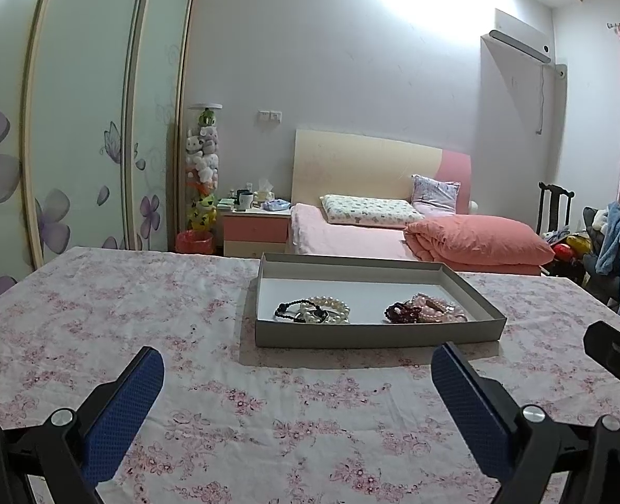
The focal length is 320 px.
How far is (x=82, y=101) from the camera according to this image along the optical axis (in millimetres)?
946

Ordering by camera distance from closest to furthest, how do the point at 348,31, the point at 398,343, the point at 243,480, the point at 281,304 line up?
the point at 243,480 → the point at 398,343 → the point at 281,304 → the point at 348,31

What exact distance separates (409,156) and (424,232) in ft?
3.448

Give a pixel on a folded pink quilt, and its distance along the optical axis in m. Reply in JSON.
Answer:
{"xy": [482, 239], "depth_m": 1.351}

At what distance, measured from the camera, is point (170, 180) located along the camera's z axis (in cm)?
217.5

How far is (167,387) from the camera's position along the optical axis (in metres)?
0.259

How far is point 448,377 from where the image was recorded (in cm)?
8.9

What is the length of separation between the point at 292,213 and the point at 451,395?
7.070ft

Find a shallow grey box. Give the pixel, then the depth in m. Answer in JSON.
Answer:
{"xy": [378, 334], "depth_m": 0.348}

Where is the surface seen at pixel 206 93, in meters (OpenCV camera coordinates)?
(-0.767, -1.200, 2.140)

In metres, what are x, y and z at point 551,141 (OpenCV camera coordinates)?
(2.526, -1.148, 2.525)

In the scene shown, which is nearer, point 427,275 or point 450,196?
point 427,275

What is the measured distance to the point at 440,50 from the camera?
2.191 metres

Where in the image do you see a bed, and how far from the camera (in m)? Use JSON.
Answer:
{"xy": [351, 239], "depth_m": 1.763}

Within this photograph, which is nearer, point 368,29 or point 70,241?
point 70,241

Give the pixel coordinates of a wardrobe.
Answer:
[11,124]

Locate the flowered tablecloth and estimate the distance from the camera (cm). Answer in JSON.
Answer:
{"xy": [247, 438], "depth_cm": 22.1}

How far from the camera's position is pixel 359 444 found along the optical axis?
226 mm

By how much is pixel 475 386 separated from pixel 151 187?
2.059 m

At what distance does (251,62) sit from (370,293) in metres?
2.264

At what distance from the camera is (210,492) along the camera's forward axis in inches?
6.64

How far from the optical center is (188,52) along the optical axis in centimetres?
200.6

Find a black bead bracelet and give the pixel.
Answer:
(291, 310)
